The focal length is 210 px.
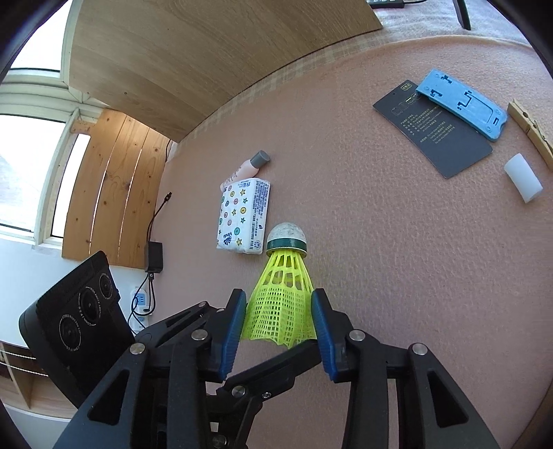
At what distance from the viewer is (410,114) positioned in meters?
0.124

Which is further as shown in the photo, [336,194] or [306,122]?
[306,122]

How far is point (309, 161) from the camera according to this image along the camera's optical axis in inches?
7.48

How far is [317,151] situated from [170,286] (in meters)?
0.367

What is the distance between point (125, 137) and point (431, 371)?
73.1 cm

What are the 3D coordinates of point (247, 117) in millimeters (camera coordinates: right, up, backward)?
(-44, 182, -279)

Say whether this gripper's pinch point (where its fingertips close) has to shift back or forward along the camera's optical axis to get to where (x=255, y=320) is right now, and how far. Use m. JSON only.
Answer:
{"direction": "back", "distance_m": 0.024}

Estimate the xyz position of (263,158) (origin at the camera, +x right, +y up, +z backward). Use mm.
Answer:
(-15, 88, -218)

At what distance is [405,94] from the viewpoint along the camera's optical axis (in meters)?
0.126

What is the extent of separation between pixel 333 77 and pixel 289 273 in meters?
0.215

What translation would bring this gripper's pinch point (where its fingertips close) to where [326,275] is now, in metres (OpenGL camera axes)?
(0.037, 0.009, -0.035)

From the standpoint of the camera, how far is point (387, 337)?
0.123 m

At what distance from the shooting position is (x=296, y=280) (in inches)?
4.61

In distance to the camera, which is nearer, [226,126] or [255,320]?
[255,320]

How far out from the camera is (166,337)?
0.127 metres

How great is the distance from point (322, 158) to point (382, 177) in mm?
60

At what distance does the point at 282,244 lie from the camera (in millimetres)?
131

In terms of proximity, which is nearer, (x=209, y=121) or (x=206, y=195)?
(x=206, y=195)

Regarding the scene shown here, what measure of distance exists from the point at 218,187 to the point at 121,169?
410mm

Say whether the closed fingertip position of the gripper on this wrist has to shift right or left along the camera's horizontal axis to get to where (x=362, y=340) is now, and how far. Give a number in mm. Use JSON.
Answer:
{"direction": "right", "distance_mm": 32}

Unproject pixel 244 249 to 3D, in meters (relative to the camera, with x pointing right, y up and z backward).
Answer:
(-0.031, -0.009, -0.197)

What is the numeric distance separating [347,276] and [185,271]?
281 millimetres

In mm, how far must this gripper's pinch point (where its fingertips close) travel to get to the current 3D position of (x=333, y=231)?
71

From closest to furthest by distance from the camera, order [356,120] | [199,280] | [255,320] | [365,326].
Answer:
[255,320] → [365,326] → [356,120] → [199,280]

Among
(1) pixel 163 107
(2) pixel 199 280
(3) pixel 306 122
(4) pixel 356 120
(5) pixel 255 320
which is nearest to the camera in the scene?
(5) pixel 255 320

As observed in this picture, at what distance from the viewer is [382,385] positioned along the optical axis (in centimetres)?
4.9

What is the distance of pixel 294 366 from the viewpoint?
0.310 feet
